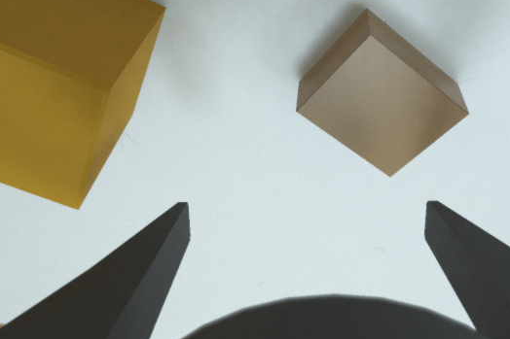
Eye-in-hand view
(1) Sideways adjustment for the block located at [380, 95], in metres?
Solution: right by 0.026 metres
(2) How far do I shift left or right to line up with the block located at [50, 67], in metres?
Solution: left by 0.073 metres
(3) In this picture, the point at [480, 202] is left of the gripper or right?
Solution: right
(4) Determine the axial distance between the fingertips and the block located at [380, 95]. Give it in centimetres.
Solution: 1.4 centimetres
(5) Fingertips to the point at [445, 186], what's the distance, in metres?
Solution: 0.087 metres
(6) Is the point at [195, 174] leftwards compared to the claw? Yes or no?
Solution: yes
